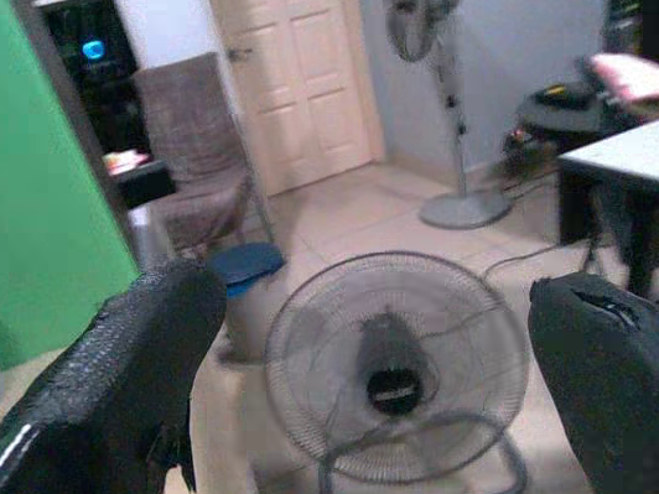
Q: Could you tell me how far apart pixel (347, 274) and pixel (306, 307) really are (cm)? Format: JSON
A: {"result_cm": 8.6}
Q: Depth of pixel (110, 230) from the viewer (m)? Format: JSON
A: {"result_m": 0.417}
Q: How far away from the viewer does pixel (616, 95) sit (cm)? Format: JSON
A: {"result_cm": 89.0}
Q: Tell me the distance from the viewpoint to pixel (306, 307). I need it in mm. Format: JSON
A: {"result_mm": 830}
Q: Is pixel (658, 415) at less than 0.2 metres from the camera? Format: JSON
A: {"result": true}
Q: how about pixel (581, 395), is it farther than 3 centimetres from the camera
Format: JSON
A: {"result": true}
